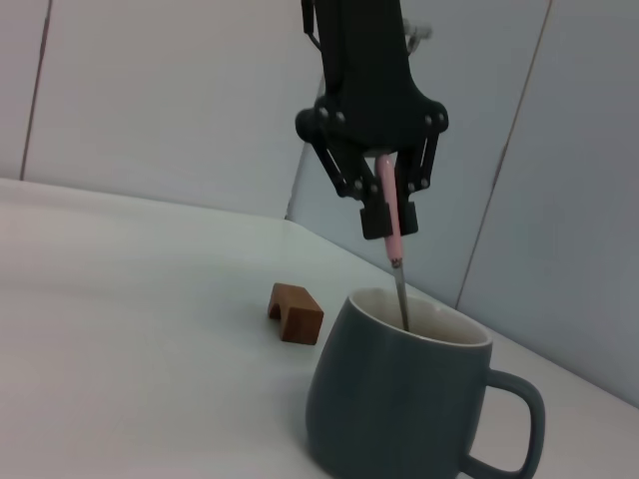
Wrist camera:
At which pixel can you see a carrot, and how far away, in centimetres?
I can't tell, because I don't see any carrot.

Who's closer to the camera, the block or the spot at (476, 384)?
Pretty sure it's the spot at (476, 384).

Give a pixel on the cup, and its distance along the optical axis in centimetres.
(396, 394), 28.5 centimeters

